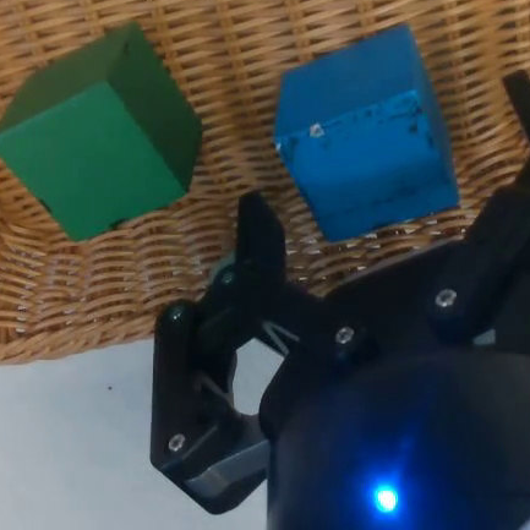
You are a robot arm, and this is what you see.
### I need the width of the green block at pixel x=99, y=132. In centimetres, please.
6.8

